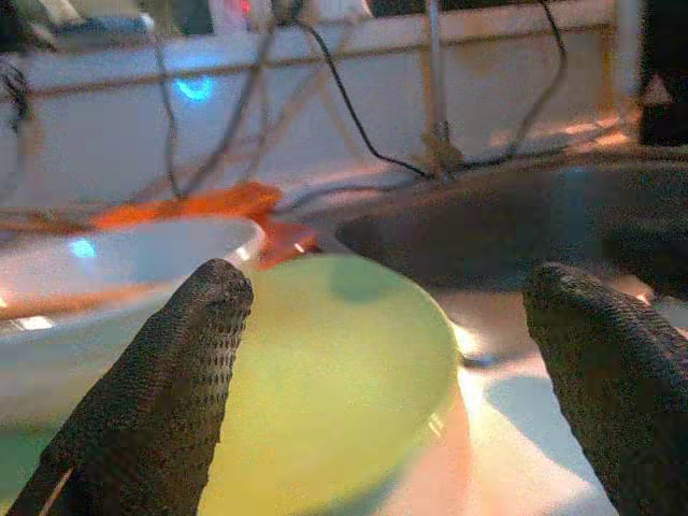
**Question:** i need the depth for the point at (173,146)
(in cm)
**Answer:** I'd estimate 52.2cm.

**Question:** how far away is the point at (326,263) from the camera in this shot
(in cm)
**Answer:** Looks like 31.1cm.

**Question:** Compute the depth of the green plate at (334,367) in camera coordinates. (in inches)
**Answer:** 8.0in from the camera.

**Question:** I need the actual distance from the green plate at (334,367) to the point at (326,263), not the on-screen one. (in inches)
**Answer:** I'd say 4.6in.

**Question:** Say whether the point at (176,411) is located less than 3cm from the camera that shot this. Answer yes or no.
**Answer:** No

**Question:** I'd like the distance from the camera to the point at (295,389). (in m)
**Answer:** Around 0.193m.

